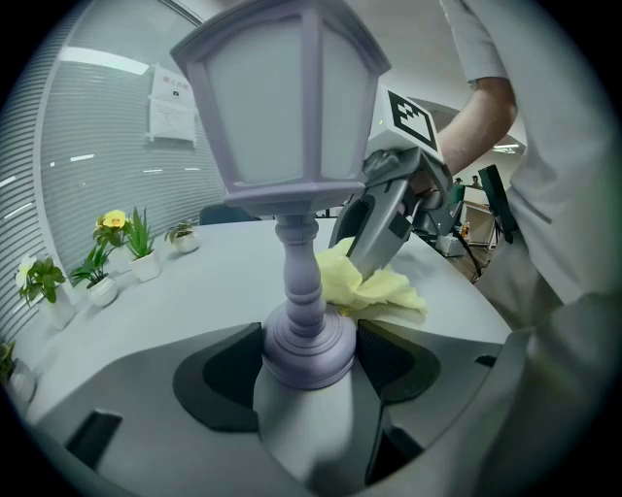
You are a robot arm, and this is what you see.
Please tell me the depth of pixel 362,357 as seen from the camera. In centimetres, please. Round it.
about 10 cm
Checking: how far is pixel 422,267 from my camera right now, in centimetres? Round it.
about 19 cm
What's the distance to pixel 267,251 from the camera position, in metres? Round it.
about 0.27 m
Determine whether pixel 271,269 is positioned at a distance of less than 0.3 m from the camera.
yes
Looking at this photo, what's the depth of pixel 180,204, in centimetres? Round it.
about 66 cm
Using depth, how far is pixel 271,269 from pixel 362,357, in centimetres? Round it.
about 16 cm
